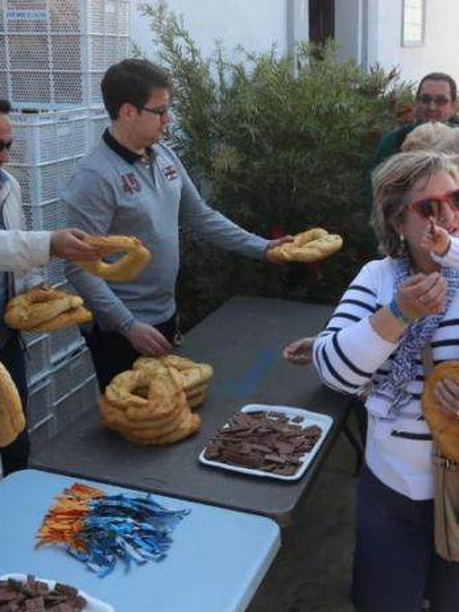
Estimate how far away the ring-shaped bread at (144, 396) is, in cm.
262.5
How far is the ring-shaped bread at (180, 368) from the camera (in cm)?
293.8
